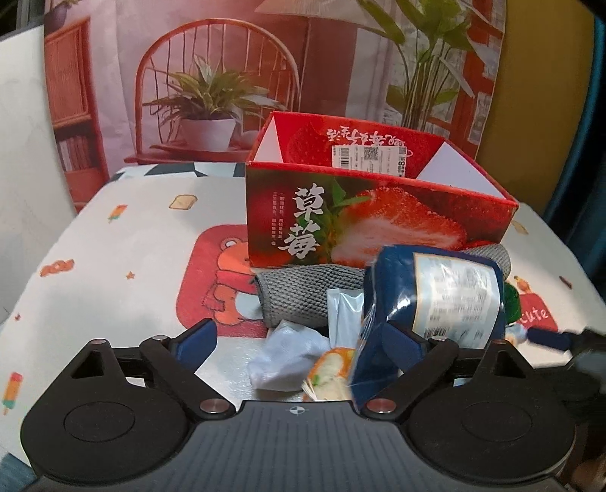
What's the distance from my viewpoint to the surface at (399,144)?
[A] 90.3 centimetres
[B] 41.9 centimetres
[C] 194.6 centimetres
B
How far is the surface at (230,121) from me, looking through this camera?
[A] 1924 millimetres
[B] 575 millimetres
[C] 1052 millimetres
B
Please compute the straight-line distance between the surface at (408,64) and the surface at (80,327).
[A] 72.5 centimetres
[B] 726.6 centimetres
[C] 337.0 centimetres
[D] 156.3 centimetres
A
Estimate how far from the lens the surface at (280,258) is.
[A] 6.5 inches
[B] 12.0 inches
B
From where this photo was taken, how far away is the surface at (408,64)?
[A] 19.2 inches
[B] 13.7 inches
A
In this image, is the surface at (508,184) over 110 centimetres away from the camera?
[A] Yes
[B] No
B
